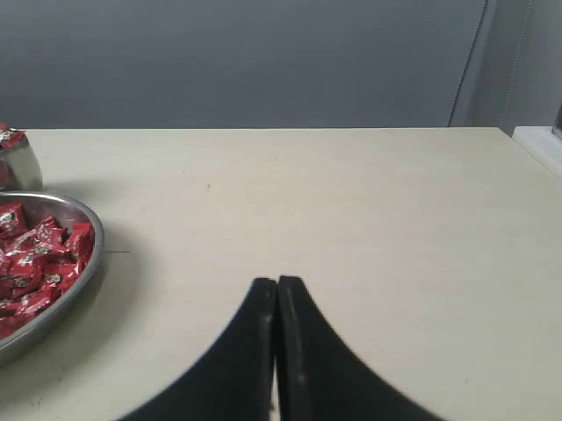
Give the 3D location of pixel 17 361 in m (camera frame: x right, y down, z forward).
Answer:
(-0.193, 0.125, 0.321)

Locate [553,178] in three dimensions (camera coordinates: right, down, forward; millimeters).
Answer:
(349, -17, 557)

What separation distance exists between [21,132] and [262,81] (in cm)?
53.5

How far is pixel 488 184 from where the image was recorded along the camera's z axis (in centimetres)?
54.4

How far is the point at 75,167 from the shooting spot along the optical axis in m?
0.571

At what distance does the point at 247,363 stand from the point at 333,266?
34.6 centimetres

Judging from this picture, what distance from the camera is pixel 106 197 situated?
0.511 m

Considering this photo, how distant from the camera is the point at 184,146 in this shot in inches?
24.79

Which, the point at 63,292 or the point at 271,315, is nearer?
the point at 271,315

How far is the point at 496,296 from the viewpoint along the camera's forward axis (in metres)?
0.383

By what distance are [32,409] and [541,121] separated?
2.918 ft

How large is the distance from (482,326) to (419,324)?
51mm

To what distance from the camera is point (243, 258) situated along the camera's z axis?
42.2 centimetres

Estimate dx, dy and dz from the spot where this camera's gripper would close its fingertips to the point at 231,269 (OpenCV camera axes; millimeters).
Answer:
(-45, 41, 287)

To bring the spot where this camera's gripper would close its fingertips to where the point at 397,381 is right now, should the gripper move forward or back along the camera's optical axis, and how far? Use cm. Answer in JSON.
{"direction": "forward", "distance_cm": 19.1}

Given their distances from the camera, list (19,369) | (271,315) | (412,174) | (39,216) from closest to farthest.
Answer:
(271,315), (19,369), (39,216), (412,174)

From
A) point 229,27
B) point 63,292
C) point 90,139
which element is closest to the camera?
point 63,292

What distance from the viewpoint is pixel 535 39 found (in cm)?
82.1

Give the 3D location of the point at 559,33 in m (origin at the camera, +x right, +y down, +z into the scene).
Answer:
(0.493, -0.279, 0.767)

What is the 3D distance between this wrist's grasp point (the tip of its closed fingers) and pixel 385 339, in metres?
0.252

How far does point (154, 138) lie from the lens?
65.1cm

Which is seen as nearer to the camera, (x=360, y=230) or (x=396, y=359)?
(x=396, y=359)

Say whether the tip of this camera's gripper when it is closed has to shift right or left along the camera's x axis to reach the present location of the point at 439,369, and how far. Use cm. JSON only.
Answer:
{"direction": "right", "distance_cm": 11.8}

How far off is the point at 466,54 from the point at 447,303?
723 millimetres

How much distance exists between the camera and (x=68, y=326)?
0.349 meters

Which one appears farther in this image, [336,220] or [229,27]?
[229,27]

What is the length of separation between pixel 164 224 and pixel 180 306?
0.123 metres
